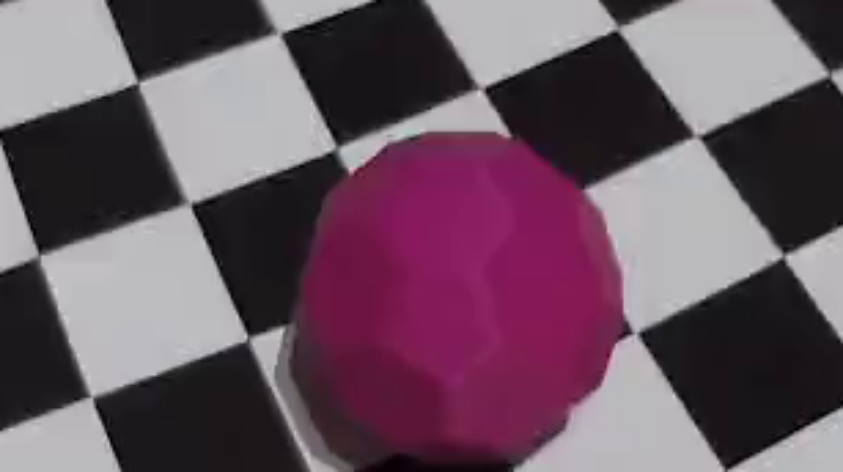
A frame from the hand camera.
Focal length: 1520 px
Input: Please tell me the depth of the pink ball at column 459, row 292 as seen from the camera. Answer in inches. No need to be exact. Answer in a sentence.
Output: In camera coordinates, the pink ball at column 459, row 292 has a depth of 6 in.
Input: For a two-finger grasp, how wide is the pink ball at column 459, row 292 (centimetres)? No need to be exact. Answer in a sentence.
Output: Measured across, the pink ball at column 459, row 292 comes to 3 cm.
